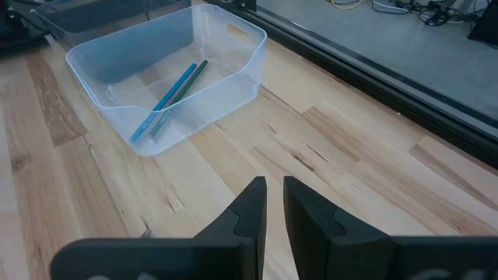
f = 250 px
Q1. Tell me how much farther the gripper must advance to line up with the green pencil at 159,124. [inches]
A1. About 5.9 inches.

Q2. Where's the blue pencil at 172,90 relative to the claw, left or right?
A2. Left.

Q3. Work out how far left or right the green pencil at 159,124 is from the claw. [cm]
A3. Left 10.2 centimetres.

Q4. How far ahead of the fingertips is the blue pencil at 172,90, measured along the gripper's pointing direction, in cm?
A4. About 24.7 centimetres.

